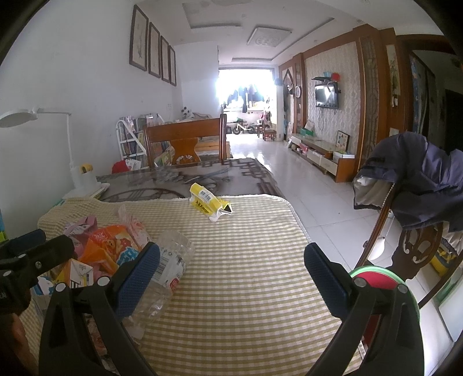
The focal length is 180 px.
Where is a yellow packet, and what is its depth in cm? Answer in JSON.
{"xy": [203, 200], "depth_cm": 40.9}
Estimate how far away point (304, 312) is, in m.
0.184
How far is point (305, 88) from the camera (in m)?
3.257
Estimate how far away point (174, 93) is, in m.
2.682
